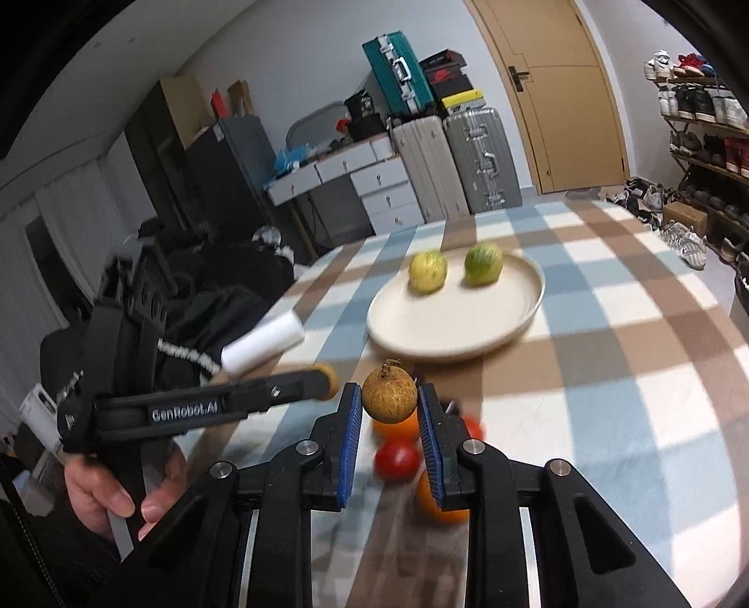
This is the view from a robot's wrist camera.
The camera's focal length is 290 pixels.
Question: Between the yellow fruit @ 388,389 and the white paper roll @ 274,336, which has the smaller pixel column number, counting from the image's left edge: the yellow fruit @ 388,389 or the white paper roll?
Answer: The white paper roll.

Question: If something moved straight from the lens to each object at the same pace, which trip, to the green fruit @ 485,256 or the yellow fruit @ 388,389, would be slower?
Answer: The green fruit.

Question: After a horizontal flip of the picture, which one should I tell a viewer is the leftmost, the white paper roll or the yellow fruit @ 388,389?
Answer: The yellow fruit.

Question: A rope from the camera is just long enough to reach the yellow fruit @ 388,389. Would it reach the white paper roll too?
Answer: No.

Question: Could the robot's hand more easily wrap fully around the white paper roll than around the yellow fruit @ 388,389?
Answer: No.

